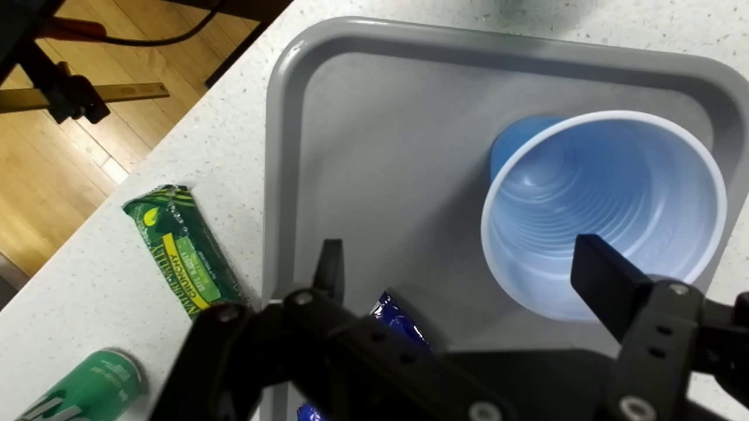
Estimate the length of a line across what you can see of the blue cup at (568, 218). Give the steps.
True size ≈ 9.3 cm
Edge pixels: (480, 225), (725, 206)
Size in pixels = √((725 - 480)² + (225 - 206)²) = 246 px
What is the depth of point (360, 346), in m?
0.087
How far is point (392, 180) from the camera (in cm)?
30.1
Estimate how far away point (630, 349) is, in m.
0.083
